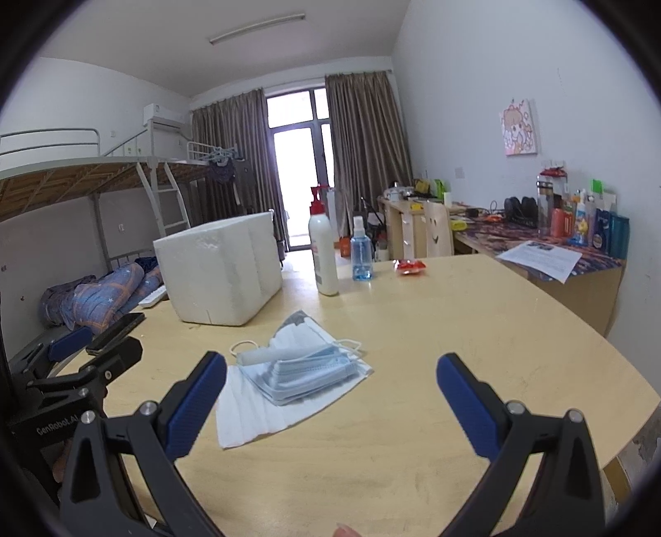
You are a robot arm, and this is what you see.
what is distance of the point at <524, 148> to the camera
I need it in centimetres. From the lens, the point at <524, 148> is about 88.8 cm away.
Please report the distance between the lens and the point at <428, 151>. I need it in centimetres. The distance between the lens and the point at <428, 151> is 244.3 cm.
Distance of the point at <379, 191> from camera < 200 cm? No.
